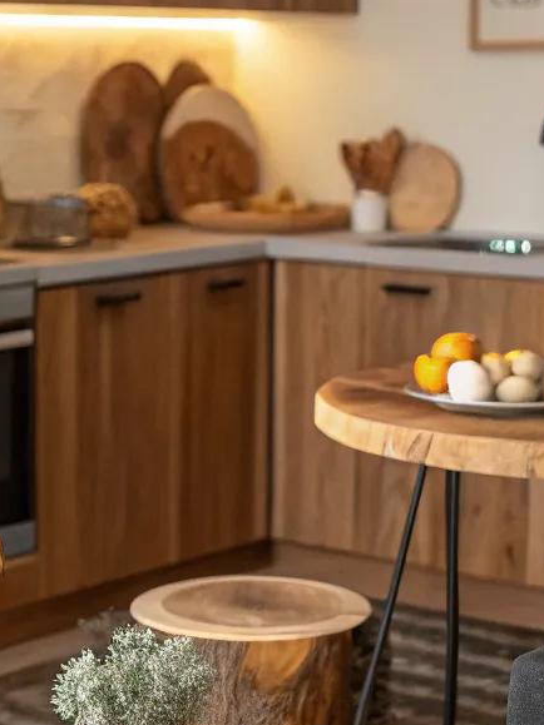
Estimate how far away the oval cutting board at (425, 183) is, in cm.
577.3
